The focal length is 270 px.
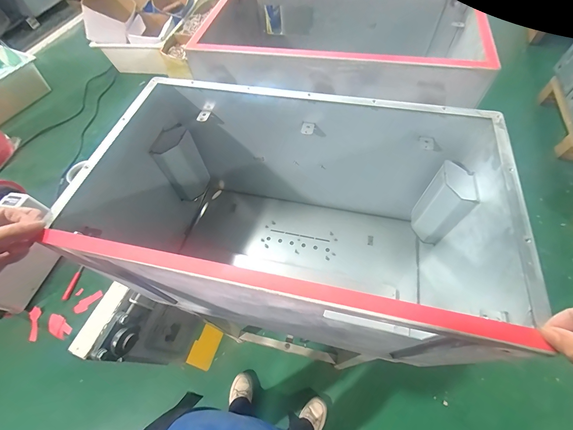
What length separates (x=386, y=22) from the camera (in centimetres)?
64.0

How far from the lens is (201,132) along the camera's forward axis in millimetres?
519

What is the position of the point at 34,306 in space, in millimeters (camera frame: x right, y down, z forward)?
(-546, 197, 586)

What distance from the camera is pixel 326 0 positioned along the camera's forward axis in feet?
2.13

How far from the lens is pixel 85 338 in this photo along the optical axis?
0.54m

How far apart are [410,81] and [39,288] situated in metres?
0.85

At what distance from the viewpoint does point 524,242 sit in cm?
27.5

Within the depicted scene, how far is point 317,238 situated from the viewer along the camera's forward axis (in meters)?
0.62

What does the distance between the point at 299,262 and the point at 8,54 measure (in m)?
1.37

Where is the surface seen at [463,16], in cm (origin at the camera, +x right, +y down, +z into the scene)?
(39.8, -44.4, 60.6)

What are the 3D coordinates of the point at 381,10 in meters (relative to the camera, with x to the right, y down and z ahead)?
(0.218, -0.469, 0.621)

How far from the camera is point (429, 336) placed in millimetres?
319

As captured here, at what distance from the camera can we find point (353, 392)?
42.67 inches

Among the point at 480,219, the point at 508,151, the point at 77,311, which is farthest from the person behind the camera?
the point at 77,311

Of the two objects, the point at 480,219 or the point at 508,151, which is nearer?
the point at 508,151

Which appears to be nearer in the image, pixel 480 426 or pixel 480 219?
pixel 480 219

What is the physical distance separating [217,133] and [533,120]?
2189 mm

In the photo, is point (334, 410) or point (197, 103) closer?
point (197, 103)

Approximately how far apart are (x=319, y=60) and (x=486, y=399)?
1.32 metres

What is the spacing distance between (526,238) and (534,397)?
3.855ft

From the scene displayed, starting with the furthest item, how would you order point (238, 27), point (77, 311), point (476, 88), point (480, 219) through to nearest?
point (238, 27), point (77, 311), point (476, 88), point (480, 219)

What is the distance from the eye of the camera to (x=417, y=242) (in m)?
0.60

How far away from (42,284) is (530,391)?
1.58 meters
